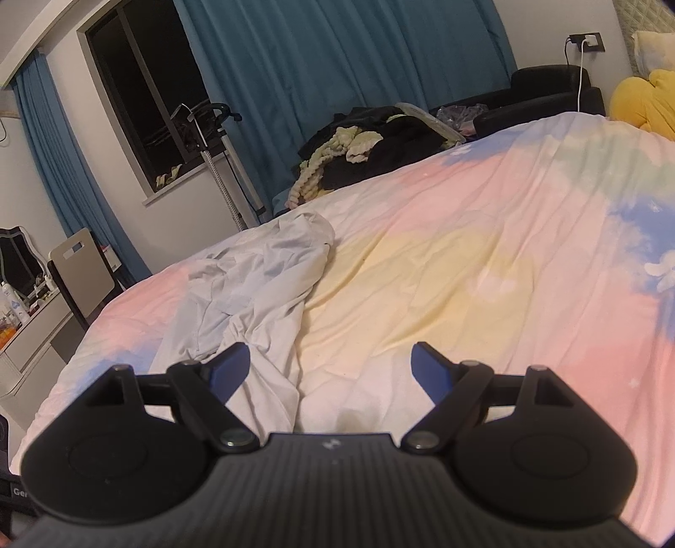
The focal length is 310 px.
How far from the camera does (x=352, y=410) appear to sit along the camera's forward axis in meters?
0.227

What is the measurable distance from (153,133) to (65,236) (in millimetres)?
946

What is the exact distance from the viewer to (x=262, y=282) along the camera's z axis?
1.426ft

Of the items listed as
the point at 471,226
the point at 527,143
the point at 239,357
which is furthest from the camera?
the point at 527,143

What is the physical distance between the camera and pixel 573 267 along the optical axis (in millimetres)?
249

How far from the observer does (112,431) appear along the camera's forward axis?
1.94 inches

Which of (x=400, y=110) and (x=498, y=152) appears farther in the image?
(x=400, y=110)

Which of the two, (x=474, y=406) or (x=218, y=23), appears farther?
(x=218, y=23)

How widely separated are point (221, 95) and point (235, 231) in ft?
2.588

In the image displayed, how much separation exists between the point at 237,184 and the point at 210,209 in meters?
0.398

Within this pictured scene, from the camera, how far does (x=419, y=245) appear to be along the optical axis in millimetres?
395

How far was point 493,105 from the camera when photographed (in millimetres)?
1349

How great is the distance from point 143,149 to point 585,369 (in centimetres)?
222.2

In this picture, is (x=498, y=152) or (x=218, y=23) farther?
(x=218, y=23)

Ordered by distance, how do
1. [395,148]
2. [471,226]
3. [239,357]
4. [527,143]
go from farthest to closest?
[395,148] > [527,143] > [471,226] > [239,357]

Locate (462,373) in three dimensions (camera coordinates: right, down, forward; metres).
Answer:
(0.040, 0.031, 0.087)

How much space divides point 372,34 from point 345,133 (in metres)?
0.639

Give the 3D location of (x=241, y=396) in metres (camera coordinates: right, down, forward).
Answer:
(-0.086, 0.120, 0.280)

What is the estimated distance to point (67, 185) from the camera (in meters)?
1.463

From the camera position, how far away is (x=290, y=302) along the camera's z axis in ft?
1.249

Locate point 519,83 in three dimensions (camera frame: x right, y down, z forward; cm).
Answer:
(101.3, -100.9, 122.9)

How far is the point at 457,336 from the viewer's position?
25.8cm

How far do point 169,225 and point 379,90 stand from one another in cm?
145.8
